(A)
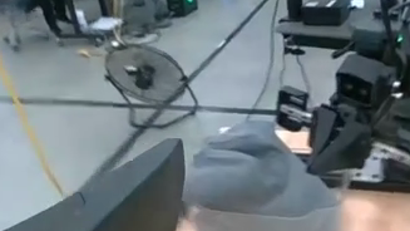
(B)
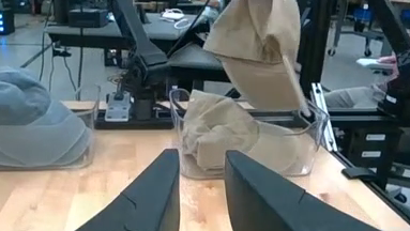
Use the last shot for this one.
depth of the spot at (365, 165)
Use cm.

87 centimetres

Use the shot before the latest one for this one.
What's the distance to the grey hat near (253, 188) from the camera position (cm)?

59 centimetres

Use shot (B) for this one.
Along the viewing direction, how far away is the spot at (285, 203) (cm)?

7 centimetres

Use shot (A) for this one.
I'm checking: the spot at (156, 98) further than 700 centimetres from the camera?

nope

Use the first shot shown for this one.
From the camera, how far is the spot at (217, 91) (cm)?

314 centimetres

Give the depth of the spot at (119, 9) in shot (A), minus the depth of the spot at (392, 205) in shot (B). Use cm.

409 centimetres

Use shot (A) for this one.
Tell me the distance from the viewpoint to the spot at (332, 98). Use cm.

47 centimetres

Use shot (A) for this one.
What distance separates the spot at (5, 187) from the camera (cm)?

251 centimetres

